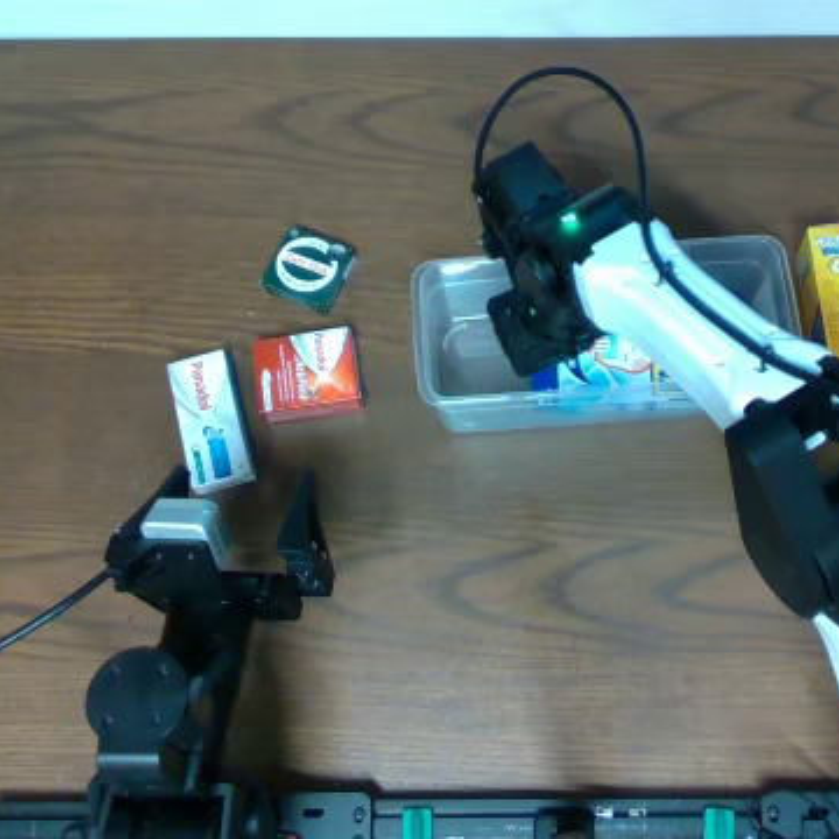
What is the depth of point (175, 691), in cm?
59.4
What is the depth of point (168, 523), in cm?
76.1
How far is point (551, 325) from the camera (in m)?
0.807
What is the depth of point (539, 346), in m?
0.856
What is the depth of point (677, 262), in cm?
63.8
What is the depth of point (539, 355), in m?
0.854
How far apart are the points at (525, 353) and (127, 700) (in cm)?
40.5
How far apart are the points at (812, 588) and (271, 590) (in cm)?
33.7
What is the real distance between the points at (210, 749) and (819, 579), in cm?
38.2
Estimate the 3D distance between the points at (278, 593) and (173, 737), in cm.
12.0
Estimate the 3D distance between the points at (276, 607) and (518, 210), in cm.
32.0
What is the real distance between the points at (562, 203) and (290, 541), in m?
0.299
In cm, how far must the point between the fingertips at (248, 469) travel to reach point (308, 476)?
5.0
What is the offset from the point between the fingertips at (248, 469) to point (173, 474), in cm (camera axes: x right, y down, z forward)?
-5.0, 0.3, -1.0
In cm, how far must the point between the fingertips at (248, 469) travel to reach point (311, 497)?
5.6
